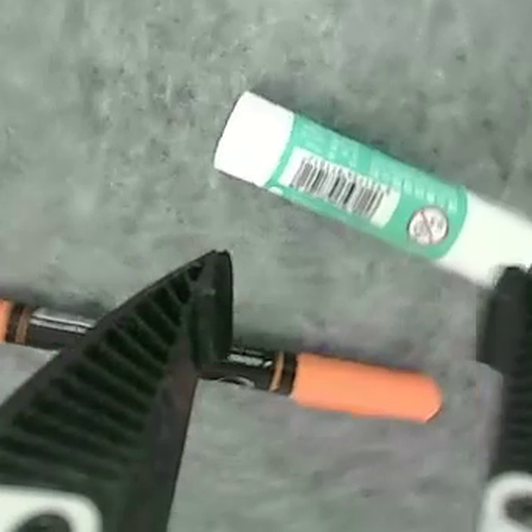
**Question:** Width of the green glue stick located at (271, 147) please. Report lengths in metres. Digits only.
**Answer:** 0.019

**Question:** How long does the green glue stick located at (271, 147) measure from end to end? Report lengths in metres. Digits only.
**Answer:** 0.083

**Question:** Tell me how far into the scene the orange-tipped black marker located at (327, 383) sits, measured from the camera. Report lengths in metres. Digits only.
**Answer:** 0.181

